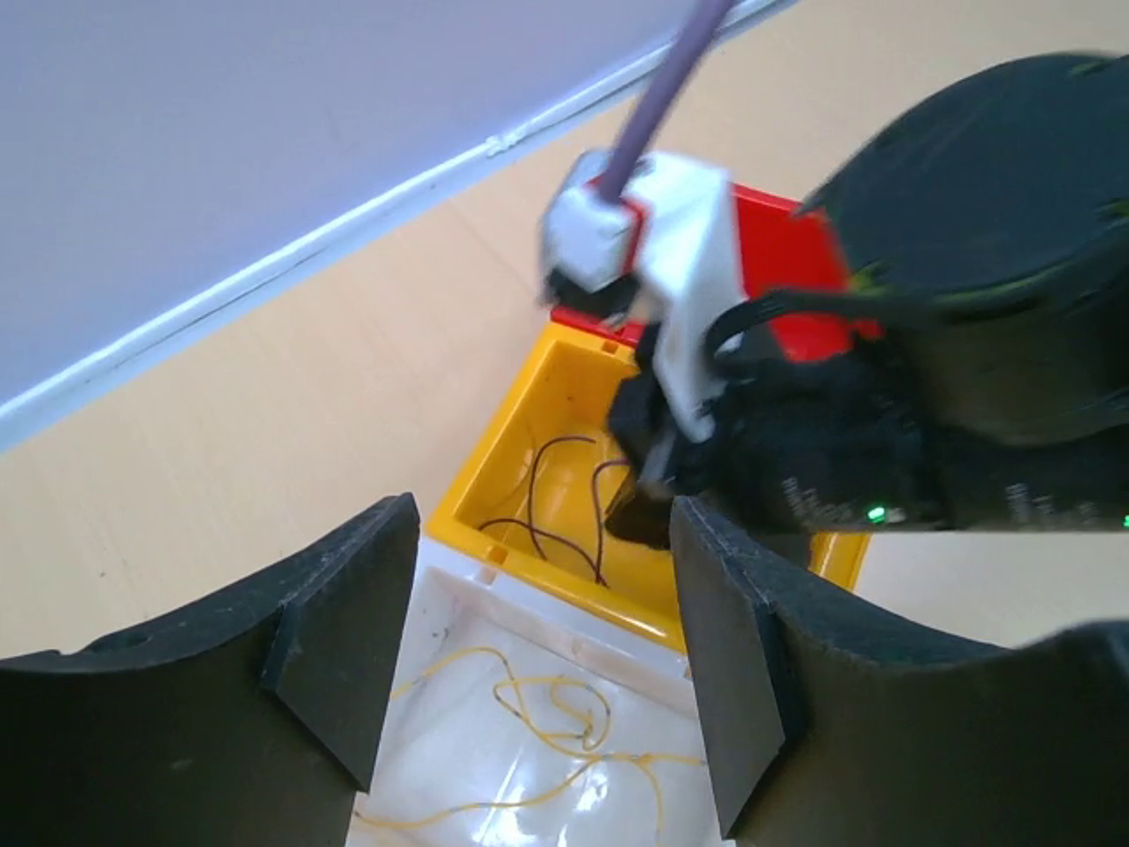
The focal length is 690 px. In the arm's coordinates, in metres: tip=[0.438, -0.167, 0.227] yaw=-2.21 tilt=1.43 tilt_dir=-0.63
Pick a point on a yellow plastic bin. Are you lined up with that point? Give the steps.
Yellow plastic bin: at (574, 371)
Going straight down, the gripper lands at: (593, 691)
Error right in the image ≈ -0.004 m
Error up in the image ≈ 0.141 m
Image right, in the arm's axes = (cos(yaw), sin(yaw)) = (cos(-2.21), sin(-2.21)) = (-0.597, -0.803)
Image up, in the arm's axes = (-sin(yaw), cos(yaw)) = (0.803, -0.597)
Move = error right × image right + error up × image up = -0.004 × (-0.597, -0.803) + 0.141 × (0.803, -0.597) = (0.116, -0.081) m
New position = tip + move = (0.438, -0.167) + (0.116, -0.081) = (0.554, -0.248) m
Length of the move = √(0.116² + (-0.081)²) = 0.141 m
Lined up (within 0.02 m)? 0.141 ≥ 0.02, so no
